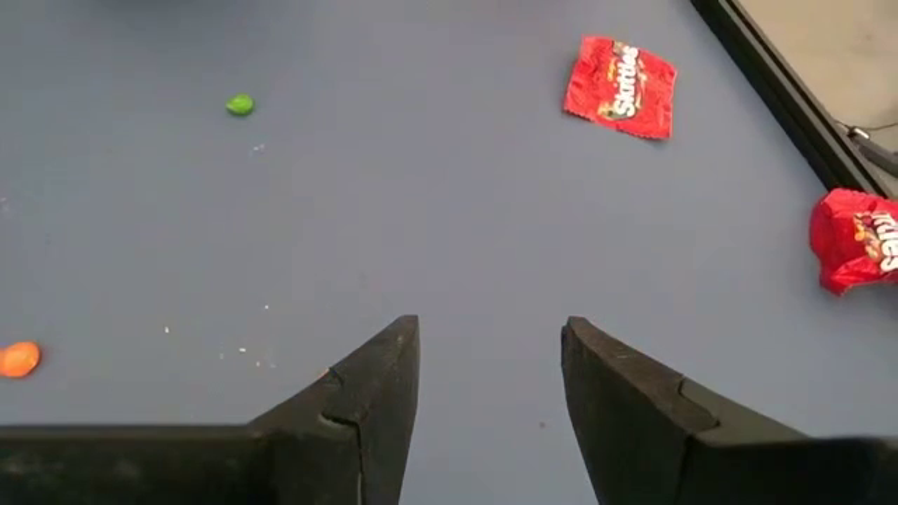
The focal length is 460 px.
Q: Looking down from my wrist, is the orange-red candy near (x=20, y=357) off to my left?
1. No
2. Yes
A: 2
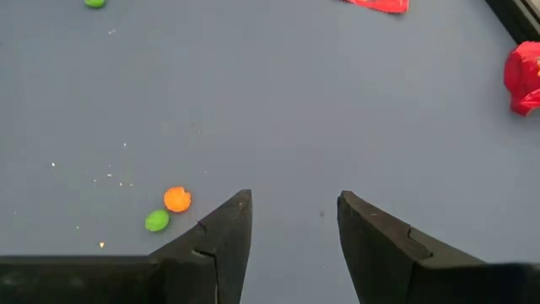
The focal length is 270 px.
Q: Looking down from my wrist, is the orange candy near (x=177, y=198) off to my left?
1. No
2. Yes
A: 2
